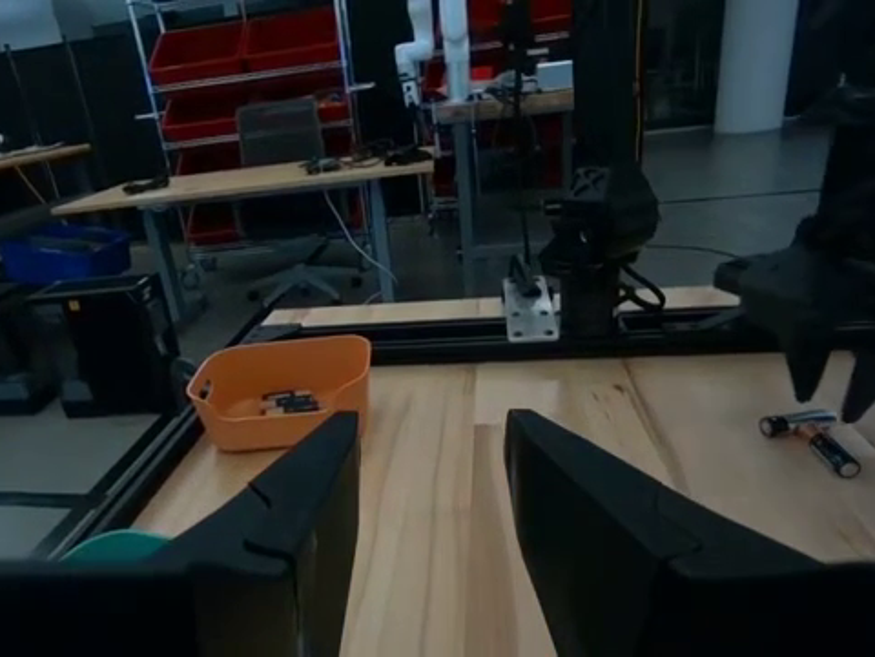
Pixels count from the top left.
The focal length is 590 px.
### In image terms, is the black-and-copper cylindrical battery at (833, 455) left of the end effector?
No.

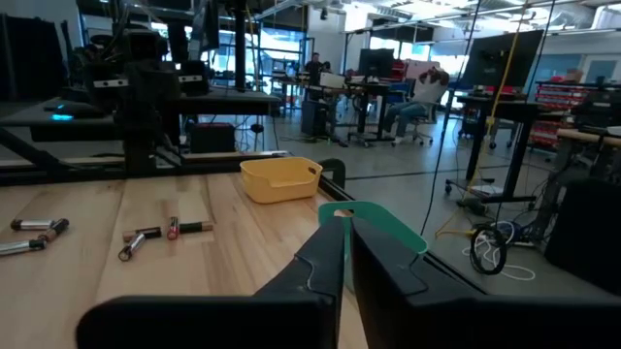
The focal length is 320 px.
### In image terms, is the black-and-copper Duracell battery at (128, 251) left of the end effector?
Yes.

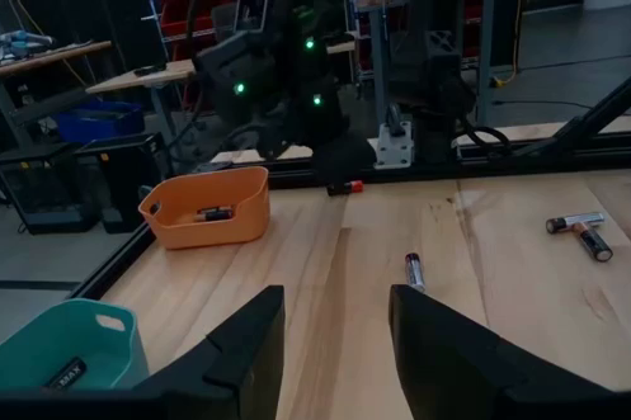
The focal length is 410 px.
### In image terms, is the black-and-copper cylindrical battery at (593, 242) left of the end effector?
No.

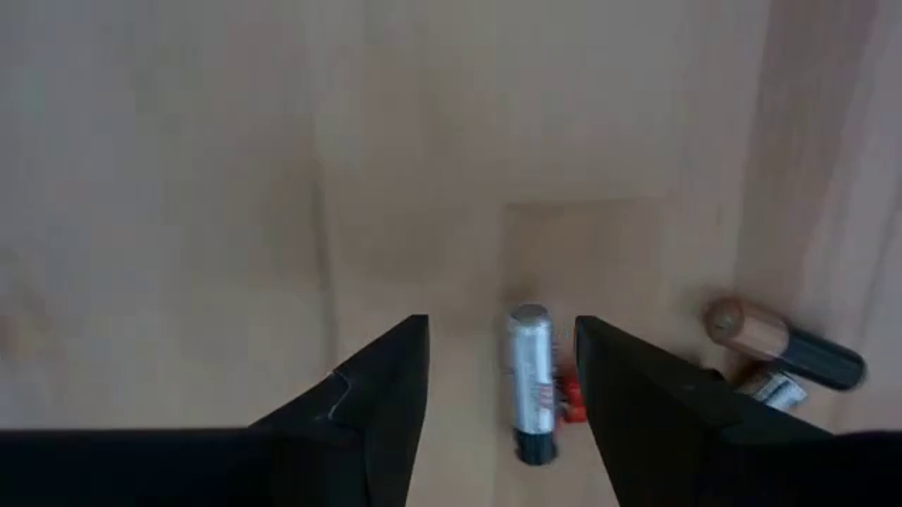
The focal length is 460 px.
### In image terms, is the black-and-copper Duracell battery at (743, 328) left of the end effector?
No.

